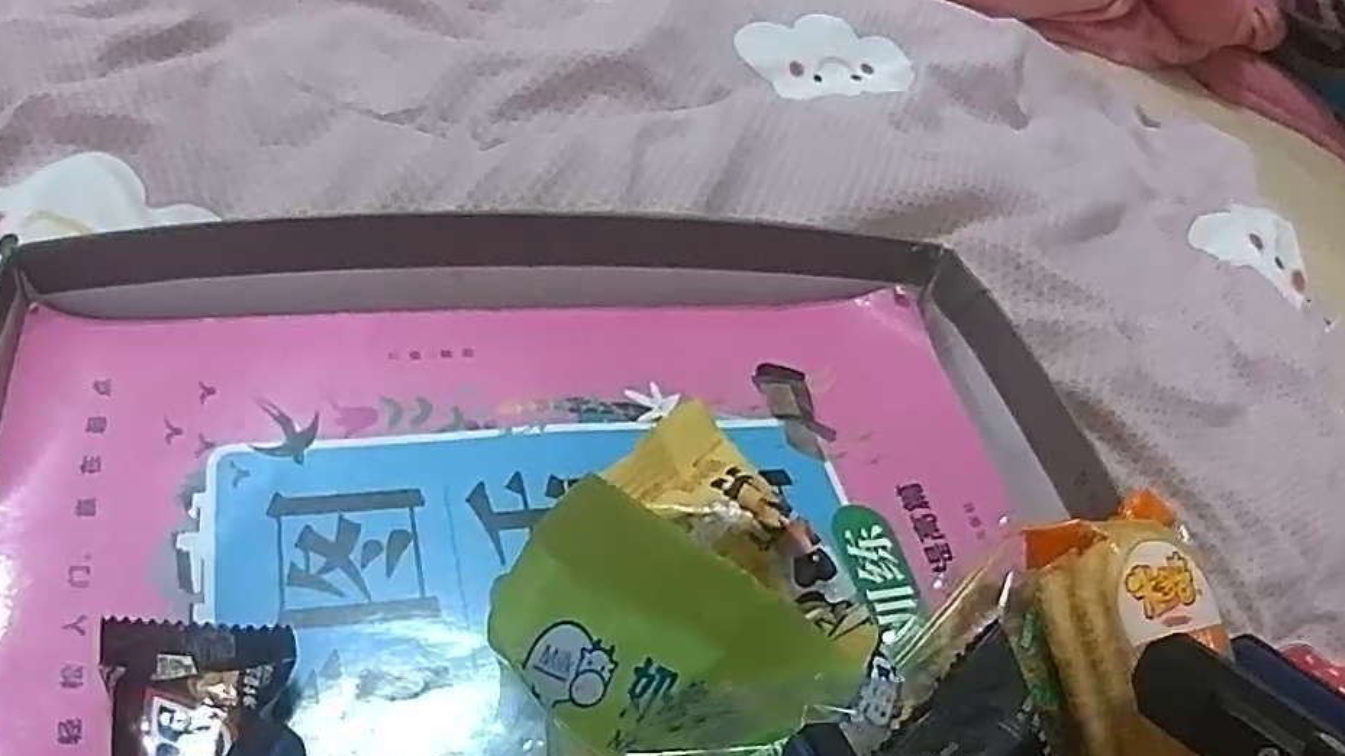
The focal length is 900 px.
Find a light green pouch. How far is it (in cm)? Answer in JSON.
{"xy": [645, 639], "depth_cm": 14.9}
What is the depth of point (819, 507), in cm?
23.4
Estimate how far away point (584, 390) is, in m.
0.245
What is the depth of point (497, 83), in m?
0.323
